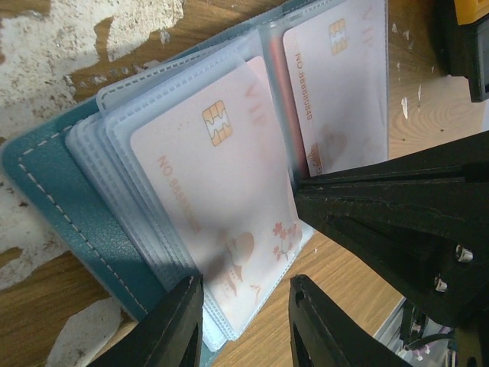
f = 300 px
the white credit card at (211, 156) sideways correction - 1.0 cm to the left
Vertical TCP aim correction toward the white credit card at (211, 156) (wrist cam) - Up
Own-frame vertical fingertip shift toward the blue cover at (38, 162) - Up
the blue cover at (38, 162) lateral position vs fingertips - 4.5 cm to the left
